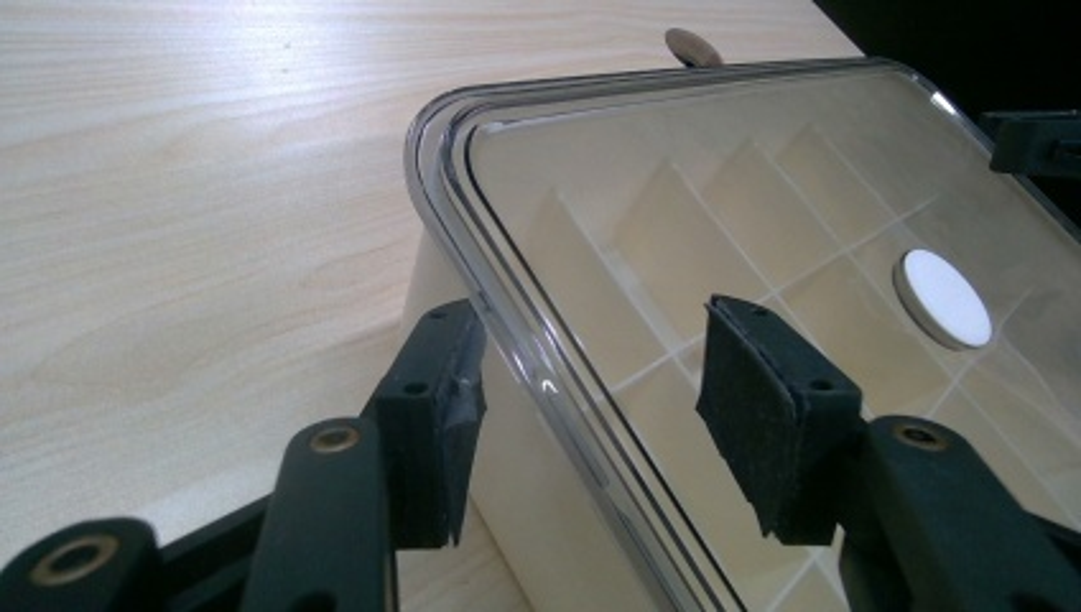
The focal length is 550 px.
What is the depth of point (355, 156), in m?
0.212
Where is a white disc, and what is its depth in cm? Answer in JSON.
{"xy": [944, 297], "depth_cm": 17.3}
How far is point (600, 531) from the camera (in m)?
0.110
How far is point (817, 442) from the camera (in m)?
0.070
